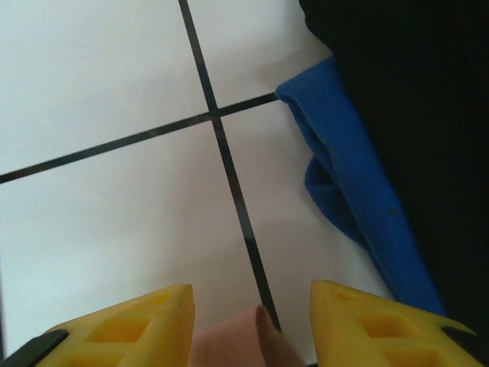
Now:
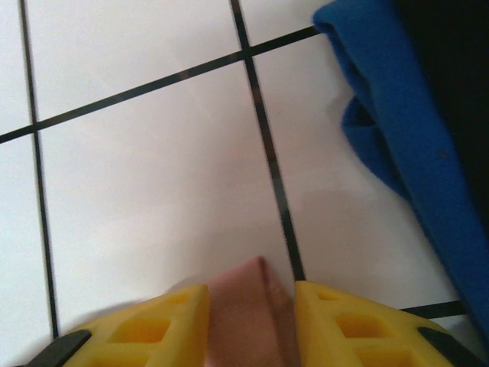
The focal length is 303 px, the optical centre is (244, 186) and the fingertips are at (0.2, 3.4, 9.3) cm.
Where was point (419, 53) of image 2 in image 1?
[367, 128]
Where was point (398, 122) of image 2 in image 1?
[354, 184]
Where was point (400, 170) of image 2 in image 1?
[359, 225]
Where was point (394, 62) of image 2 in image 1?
[348, 134]
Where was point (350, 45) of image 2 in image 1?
[310, 118]
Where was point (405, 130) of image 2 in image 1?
[360, 191]
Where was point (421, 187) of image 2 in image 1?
[378, 240]
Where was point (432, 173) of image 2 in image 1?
[386, 228]
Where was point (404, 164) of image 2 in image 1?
[362, 220]
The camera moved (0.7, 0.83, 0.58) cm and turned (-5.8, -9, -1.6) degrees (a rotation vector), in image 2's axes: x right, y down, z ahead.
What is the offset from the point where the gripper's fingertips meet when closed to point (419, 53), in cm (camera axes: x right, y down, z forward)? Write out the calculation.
Same point in image 1: (367, 128)
Lens distortion: small
Corrected for the turn = (367, 128) rotated by (5.8, 9, 1.6) degrees = (433, 94)
Disparity in y = 94 - 53 = 41 px
Pixels from centre = 94 - 186 = -92 px
Depth = (focal length · move down - pixels from centre · move ahead) / disparity = (303 · 0.83 - (-92) · 0.58) / 41 = (251.49 - (-53.36)) / 41 = 304.85 / 41 = 7.4 cm
Right of the camera = (x - centre x) · depth / focal length = (419 - 244) · 7.4 / 303 = 4.3 cm
Down from the camera = (y - centre y) · depth / focal length = (53 - 186) · 7.4 / 303 = -3.2 cm
From the fingertips = (right, down, depth) - fingertips = (4.3, -3.2, 7.4) - (0.2, 3.4, 9.3) = (4.1, -6.6, -1.9) cm
Between the fingers? no
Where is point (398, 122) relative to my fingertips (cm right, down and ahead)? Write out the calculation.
Same point in image 1: (354, 184)
Lens distortion: small
Corrected for the turn = (354, 184) rotated by (5.8, 9, 1.6) degrees = (413, 156)
Disparity in y = 156 - 122 = 34 px
Pixels from centre = 156 - 186 = -30 px
Depth = (focal length · move down - pixels from centre · move ahead) / disparity = (303 · 0.83 - (-30) · 0.58) / 34 = (251.49 - (-17.4)) / 34 = 268.89 / 34 = 7.9 cm
Right of the camera = (x - centre x) · depth / focal length = (398 - 244) · 7.9 / 303 = 4.0 cm
Down from the camera = (y - centre y) · depth / focal length = (122 - 186) · 7.9 / 303 = -1.7 cm
From the fingertips = (right, down, depth) - fingertips = (4.0, -1.7, 7.9) - (0.2, 3.4, 9.3) = (3.8, -5.1, -1.4) cm
Between the fingers? no
